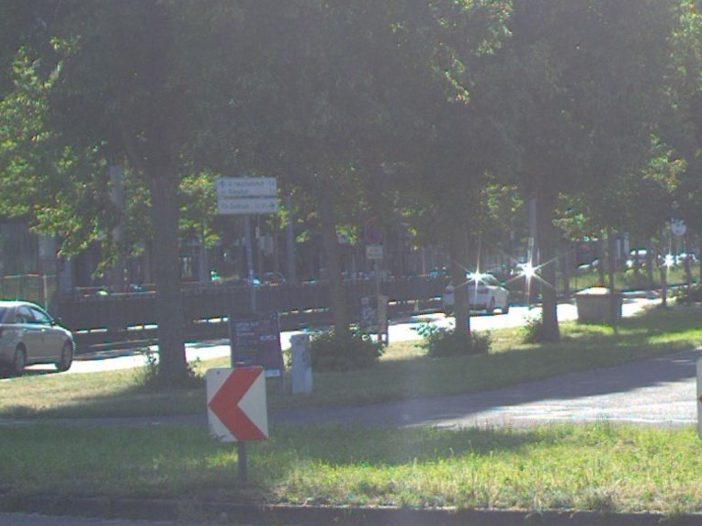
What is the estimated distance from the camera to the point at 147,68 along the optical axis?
43.2 metres

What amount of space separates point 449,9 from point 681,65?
843 inches

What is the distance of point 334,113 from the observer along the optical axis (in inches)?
1636

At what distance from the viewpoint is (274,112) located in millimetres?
41763

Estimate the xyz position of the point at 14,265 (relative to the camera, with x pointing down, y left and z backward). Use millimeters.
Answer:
(67, 7620, -71721)

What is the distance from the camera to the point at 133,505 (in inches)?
842

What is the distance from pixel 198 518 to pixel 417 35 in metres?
23.5

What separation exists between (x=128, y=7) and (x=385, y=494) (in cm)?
2223

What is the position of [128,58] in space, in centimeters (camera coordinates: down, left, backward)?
(-271, 297, -4228)

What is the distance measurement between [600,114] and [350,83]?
21.9 meters

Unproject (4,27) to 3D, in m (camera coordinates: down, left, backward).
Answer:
(-3.11, 4.59, -42.10)

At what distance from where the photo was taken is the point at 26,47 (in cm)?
4233

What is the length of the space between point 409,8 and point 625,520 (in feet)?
78.0

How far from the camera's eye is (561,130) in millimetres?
62075

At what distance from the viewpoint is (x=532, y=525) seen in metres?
19.2

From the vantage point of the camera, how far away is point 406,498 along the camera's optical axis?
20314mm

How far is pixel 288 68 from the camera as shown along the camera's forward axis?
4179 centimetres
